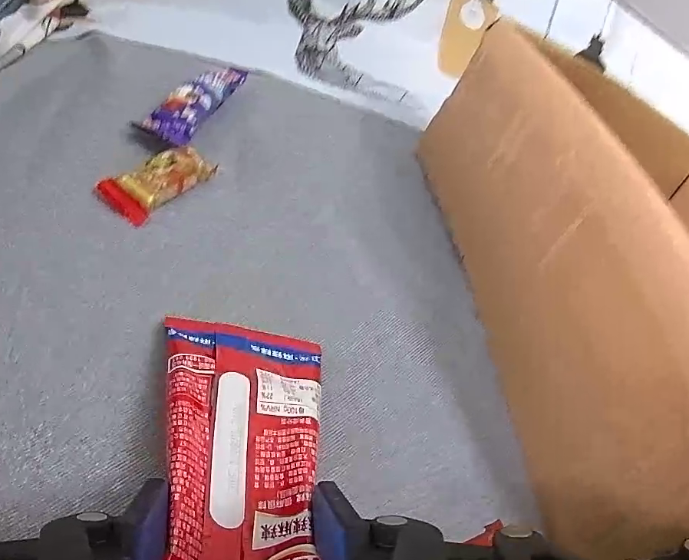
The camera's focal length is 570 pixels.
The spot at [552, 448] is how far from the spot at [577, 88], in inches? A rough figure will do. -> 12 inches.
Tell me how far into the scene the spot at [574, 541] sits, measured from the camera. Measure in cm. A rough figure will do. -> 23 centimetres.
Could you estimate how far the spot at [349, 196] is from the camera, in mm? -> 359 millimetres.
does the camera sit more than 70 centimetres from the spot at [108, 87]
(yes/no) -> No.
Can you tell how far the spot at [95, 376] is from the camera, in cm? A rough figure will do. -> 20 centimetres.
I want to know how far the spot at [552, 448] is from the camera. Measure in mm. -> 254 millimetres.
